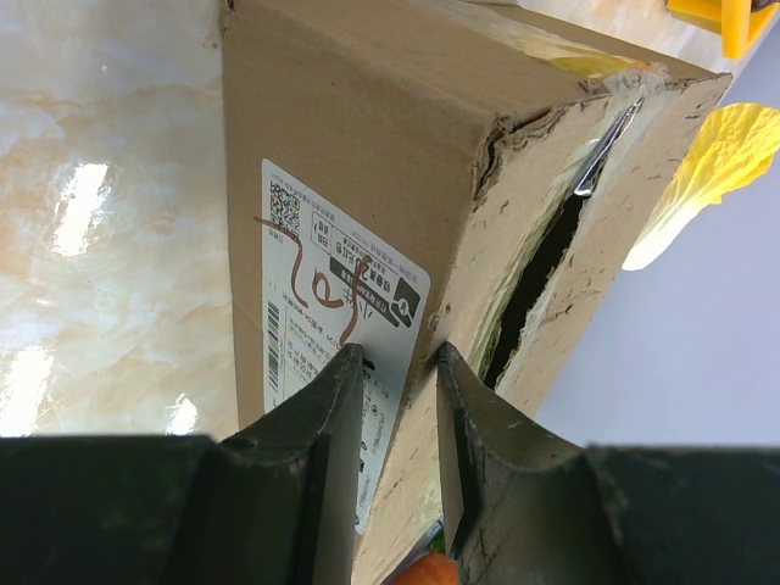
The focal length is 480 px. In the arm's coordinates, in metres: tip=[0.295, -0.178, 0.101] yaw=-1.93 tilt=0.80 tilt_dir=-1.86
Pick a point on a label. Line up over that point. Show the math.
Label: at (321, 310)
Where the gripper would land: (399, 354)
Offset right in the picture ≈ -0.008 m
Offset up in the picture ≈ 0.004 m
Picture right, in the arm's axes = (cos(yaw), sin(yaw)) = (cos(-1.93), sin(-1.93)) = (-0.352, -0.936)
Picture up, in the arm's axes = (-sin(yaw), cos(yaw)) = (0.936, -0.352)
Move = offset right × picture right + offset up × picture up = -0.008 × (-0.352, -0.936) + 0.004 × (0.936, -0.352) = (0.007, 0.006) m
Target = tip + move = (0.295, -0.178) + (0.007, 0.006) = (0.302, -0.172) m
Length of the move = √(0.007² + 0.006²) = 0.009 m
Already lined up (within 0.02 m)? 0.009 < 0.02, so yes
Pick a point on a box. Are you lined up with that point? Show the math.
Box: at (407, 152)
Where the gripper would land: (399, 354)
Offset right in the picture ≈ 0.006 m
Offset up in the picture ≈ 0.066 m
Picture right, in the arm's axes = (cos(yaw), sin(yaw)) = (cos(-1.93), sin(-1.93)) = (-0.352, -0.936)
Picture up, in the arm's axes = (-sin(yaw), cos(yaw)) = (0.936, -0.352)
Move = offset right × picture right + offset up × picture up = 0.006 × (-0.352, -0.936) + 0.066 × (0.936, -0.352) = (0.060, -0.029) m
Target = tip + move = (0.295, -0.178) + (0.060, -0.029) = (0.355, -0.207) m
Length of the move = √(0.060² + (-0.029)²) = 0.067 m
Lined up (within 0.02 m)? 0.067 ≥ 0.02, so no
